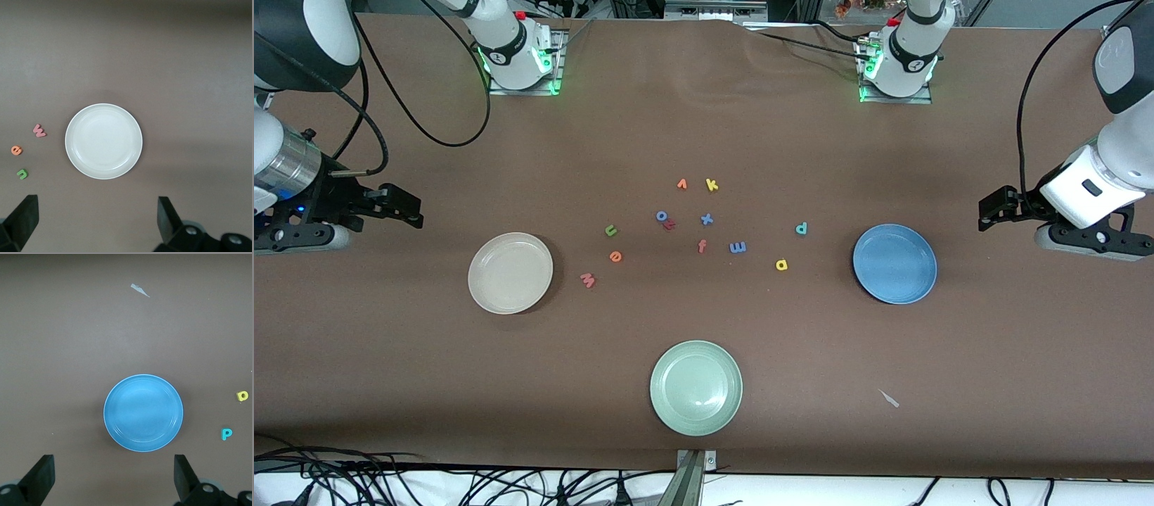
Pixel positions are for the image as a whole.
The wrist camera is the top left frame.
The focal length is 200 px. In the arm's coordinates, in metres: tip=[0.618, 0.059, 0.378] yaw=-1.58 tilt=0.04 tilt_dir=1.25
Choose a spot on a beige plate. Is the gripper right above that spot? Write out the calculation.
Beige plate: pixel (104, 141)
Where the gripper would land: (113, 134)
Error right in the picture ≈ -0.023 m
Error up in the picture ≈ -0.017 m
Picture right, in the arm's axes = (cos(yaw), sin(yaw)) = (cos(-1.58), sin(-1.58)) = (-0.009, -1.000)
Picture up, in the arm's axes = (-sin(yaw), cos(yaw)) = (1.000, -0.009)
Move = error right × picture right + error up × picture up = -0.023 × (-0.009, -1.000) + (-0.017) × (1.000, -0.009) = (-0.017, 0.023) m
New position = tip + move = (0.618, 0.059) + (-0.017, 0.023) = (0.601, 0.082) m
Distance to move = √((-0.017)² + 0.023²) = 0.029 m
Lined up (within 0.02 m)? 0.029 ≥ 0.02, so no
